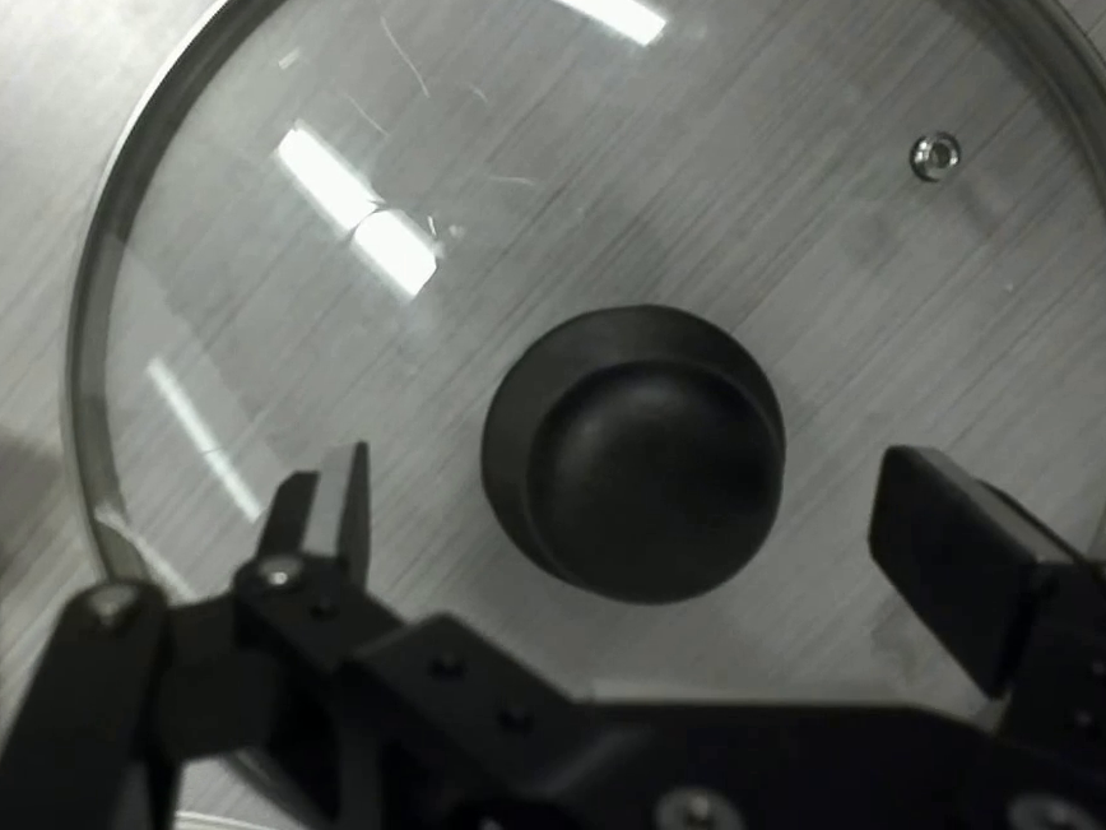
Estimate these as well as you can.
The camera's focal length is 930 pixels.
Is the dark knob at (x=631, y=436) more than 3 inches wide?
no
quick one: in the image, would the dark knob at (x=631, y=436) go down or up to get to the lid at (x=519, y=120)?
up
